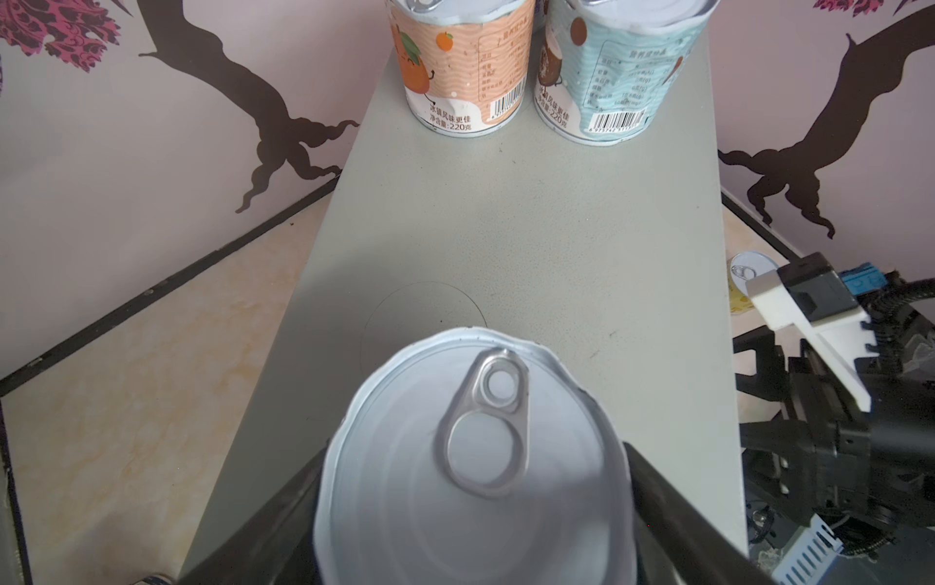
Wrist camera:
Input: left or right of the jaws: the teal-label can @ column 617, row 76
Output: right
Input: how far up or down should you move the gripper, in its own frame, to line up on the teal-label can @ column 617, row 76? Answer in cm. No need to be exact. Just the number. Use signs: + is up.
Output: 10
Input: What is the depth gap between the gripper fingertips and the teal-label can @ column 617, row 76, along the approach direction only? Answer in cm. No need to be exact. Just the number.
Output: 12
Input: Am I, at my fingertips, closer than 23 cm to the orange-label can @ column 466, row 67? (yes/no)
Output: yes
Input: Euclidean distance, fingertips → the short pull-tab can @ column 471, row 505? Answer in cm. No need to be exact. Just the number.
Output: 2
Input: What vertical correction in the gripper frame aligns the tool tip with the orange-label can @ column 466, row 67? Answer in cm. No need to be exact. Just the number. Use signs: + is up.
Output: 10
